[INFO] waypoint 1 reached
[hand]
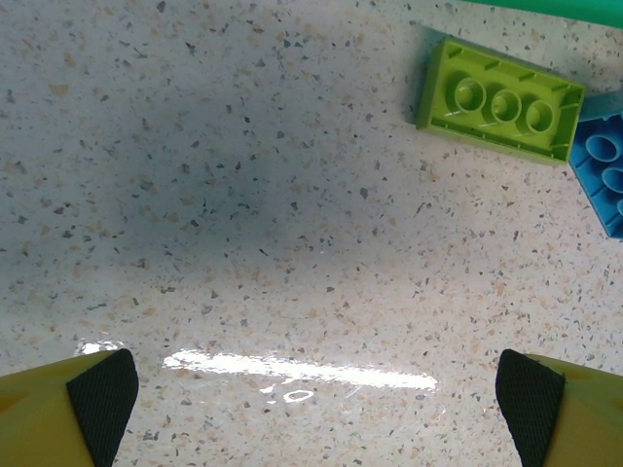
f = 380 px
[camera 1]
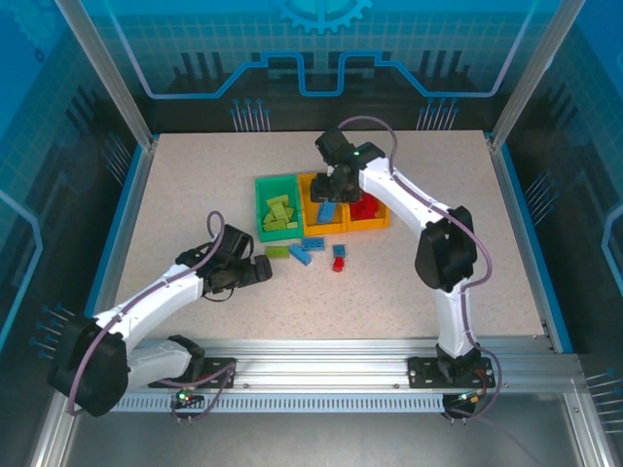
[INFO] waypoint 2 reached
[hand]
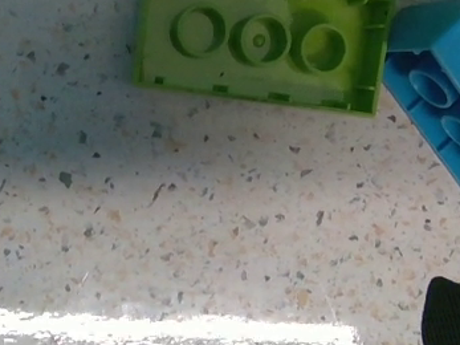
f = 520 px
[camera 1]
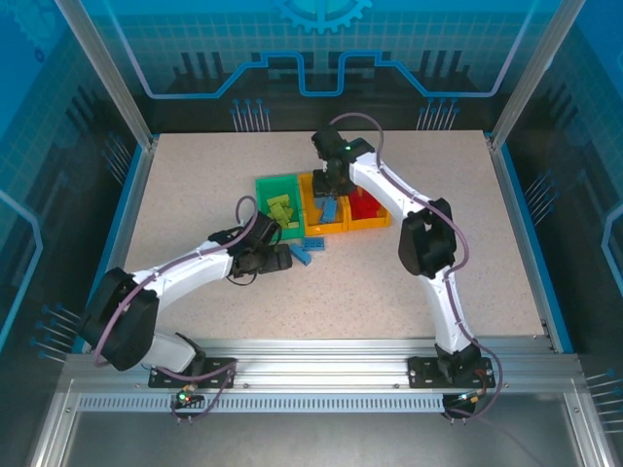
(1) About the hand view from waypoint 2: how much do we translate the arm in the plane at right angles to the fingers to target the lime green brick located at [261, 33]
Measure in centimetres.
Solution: right: 2.1 and up: 3.2
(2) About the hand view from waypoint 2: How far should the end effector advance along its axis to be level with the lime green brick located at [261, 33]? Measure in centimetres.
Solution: 5.9
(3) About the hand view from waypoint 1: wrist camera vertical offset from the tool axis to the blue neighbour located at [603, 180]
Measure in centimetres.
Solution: up: 2.0
